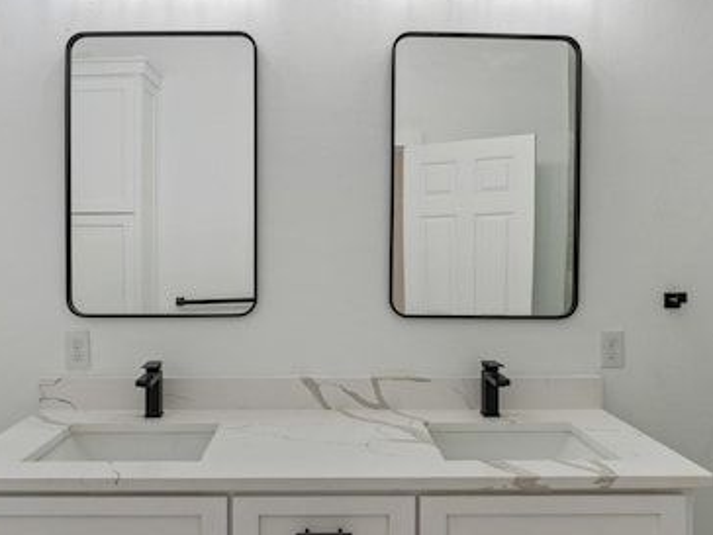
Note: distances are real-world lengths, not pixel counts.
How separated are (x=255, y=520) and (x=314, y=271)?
805 mm

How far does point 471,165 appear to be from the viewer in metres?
2.05

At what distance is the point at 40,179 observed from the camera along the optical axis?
206cm

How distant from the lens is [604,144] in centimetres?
211

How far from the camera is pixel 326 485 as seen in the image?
1484 millimetres

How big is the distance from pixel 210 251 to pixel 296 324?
33 cm

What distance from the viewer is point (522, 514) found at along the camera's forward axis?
59.4 inches

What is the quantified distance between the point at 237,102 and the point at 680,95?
133 centimetres

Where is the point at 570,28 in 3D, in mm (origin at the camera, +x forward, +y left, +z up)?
(2104, -645, 717)

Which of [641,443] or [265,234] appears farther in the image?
[265,234]

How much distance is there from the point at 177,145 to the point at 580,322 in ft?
4.31

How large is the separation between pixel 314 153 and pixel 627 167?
0.95m

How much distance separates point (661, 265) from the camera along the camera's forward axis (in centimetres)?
211

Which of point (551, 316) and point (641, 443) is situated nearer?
point (641, 443)

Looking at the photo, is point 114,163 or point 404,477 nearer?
point 404,477

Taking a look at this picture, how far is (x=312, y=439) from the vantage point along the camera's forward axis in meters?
1.75

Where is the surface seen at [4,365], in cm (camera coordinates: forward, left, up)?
(206, 105, -29)

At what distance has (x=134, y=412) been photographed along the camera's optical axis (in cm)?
203

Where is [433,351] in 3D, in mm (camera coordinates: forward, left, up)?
(2089, -233, -254)

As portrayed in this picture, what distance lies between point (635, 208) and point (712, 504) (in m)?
0.93

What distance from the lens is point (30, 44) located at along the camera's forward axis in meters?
2.05
